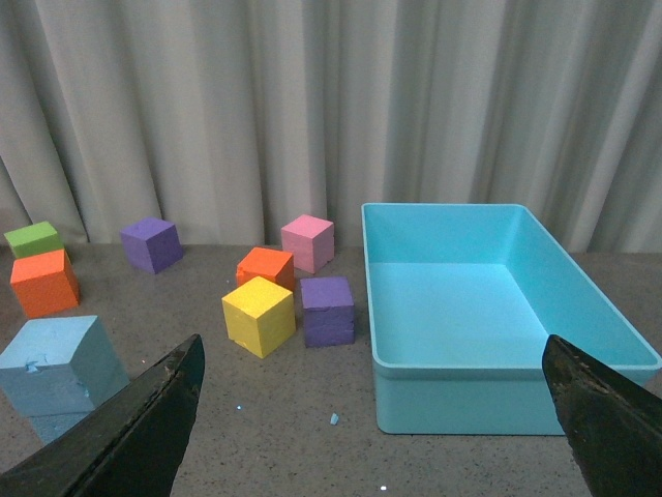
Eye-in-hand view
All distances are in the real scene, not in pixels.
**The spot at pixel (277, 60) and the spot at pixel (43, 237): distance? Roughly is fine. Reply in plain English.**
The spot at pixel (43, 237) lies at a distance from the spot at pixel (277, 60) of about 42 centimetres.

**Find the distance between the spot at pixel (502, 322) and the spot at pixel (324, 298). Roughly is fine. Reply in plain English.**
A straight line from the spot at pixel (502, 322) to the spot at pixel (324, 298) would be 23 centimetres long.

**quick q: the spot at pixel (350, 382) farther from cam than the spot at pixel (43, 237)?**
No.

